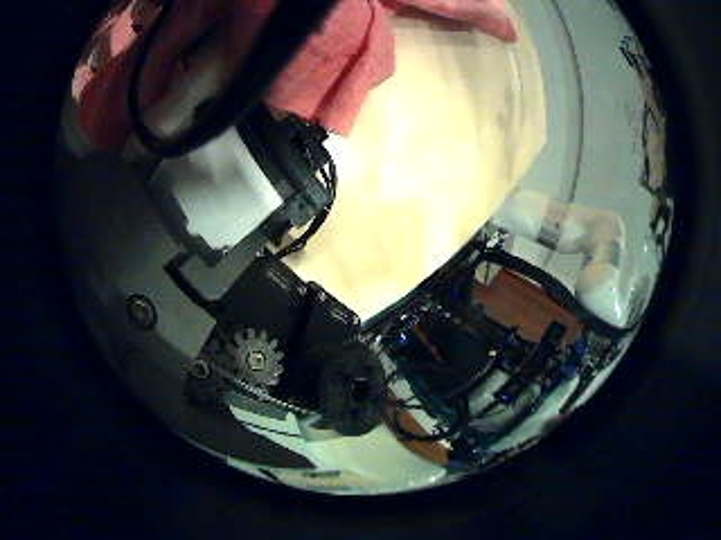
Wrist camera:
Q1. The spot at pixel (334, 203) vs the spot at pixel (406, 246): is the first one farther from the camera?
A1. nope

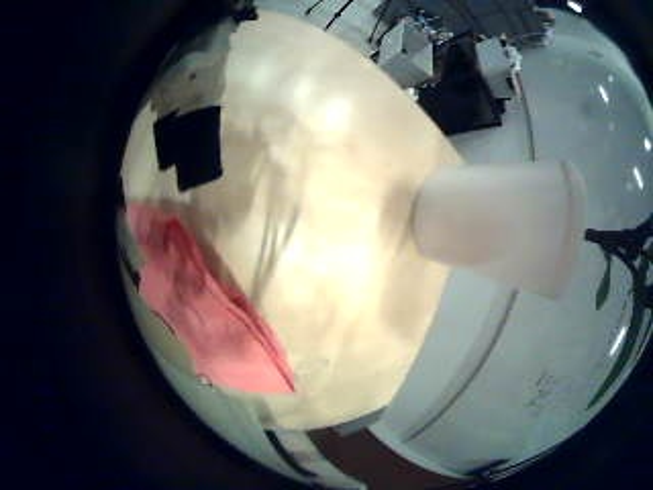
Q2. The spot at pixel (339, 307) vs the spot at pixel (254, 254): is the first one farther from the camera?
A2. yep

